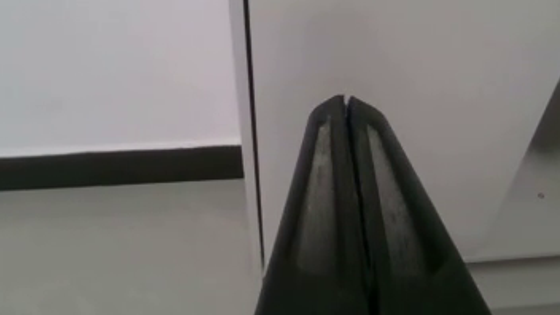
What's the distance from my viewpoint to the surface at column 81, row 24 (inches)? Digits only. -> 20.9
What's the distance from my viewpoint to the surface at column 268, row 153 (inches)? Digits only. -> 14.4
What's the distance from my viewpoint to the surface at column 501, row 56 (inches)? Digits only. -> 12.6
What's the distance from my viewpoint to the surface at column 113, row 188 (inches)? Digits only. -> 26.6
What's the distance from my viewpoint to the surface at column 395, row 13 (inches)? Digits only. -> 11.5
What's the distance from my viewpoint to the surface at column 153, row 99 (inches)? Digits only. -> 23.6
